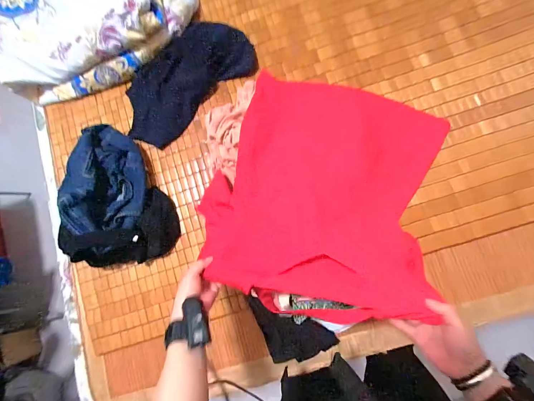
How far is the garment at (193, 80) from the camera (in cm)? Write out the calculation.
Opposite edges: (129, 134), (246, 35)
True size ≈ 39.2 cm
Size in pixels = √((246 - 129)² + (134 - 35)²) = 153 px
Focal length ≈ 270 px
Distance = focal length · true size / size in pixels = 270 · 39.2 / 153 = 69.2 cm
